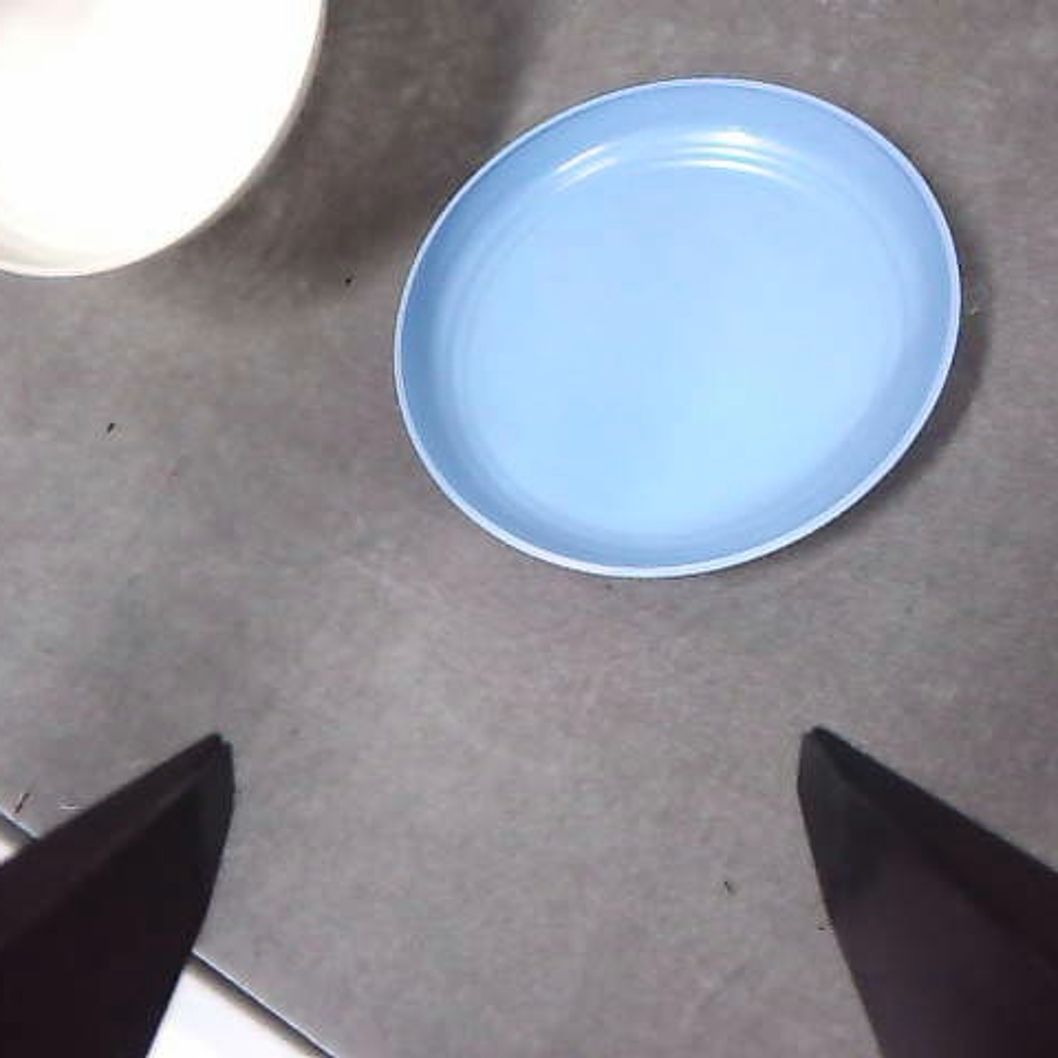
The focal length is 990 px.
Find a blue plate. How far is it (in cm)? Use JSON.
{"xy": [677, 331], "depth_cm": 37.0}
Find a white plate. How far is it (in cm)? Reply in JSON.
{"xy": [60, 137], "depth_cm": 42.2}
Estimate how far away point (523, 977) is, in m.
0.316
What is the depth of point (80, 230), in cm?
40.3
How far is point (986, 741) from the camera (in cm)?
30.4
